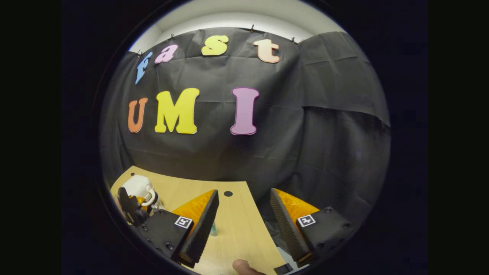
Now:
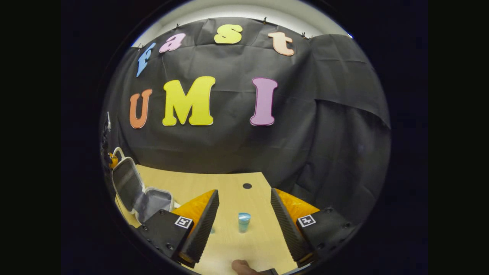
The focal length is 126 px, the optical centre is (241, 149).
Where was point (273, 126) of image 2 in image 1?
[255, 135]
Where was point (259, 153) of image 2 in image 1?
[242, 162]
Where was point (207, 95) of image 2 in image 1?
[191, 106]
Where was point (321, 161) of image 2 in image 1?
[309, 170]
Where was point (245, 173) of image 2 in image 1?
[228, 181]
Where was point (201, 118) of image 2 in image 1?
[186, 127]
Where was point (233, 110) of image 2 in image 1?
[214, 120]
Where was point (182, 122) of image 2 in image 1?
[171, 130]
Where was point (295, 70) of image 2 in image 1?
[279, 77]
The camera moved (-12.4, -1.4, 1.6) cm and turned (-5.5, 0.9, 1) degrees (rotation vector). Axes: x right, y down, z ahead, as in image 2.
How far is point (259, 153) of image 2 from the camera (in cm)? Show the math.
In image 1: (242, 162)
Lens distortion: small
Corrected for the turn = (242, 162) rotated by (5.5, -0.9, -1) degrees = (240, 150)
Shift in x = 240 - 259 = -19 px
Pixels from centre = 240 - 241 = -1 px
Depth = (focal length * move right - pixels from centre * move ahead) / shift = (126 * (-12.4) - (-1) * 1.6) / (-19) = (-1562.4 - (-1.6)) / (-19) = -1560.8 / (-19) = 82.1 cm
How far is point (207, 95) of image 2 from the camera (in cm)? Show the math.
In image 1: (191, 106)
Lens distortion: too large to triangulate
Depth ≈ 61.8 cm
